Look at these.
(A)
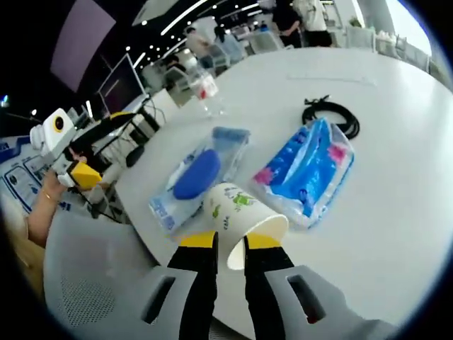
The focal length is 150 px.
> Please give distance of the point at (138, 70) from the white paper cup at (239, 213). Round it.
210 inches
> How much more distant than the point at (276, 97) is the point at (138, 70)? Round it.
120 inches
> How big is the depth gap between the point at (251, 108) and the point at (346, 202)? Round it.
8 inches
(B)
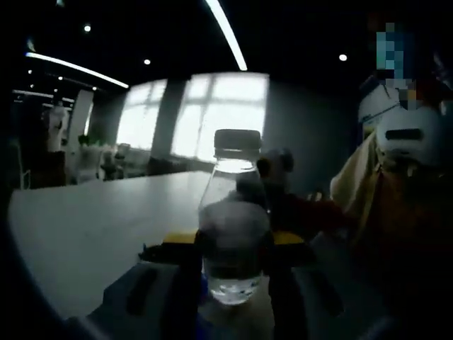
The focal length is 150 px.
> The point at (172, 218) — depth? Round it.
24 inches
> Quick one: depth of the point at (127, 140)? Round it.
122 inches
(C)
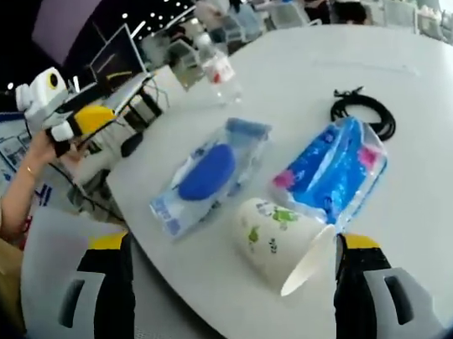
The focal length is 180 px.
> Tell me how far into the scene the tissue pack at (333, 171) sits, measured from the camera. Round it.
6 inches
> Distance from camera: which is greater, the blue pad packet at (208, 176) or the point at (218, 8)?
the point at (218, 8)
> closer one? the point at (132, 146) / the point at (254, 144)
the point at (254, 144)
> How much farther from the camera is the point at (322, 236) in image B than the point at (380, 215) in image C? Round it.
7 inches
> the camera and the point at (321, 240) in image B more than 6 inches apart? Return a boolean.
true
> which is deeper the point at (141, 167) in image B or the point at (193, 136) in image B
the point at (193, 136) in image B
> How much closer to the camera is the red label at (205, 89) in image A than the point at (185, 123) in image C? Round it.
4 inches
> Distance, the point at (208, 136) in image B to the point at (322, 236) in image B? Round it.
97 inches
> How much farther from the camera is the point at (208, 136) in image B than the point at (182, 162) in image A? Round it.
89 inches
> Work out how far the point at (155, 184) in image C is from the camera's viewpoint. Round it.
13 inches
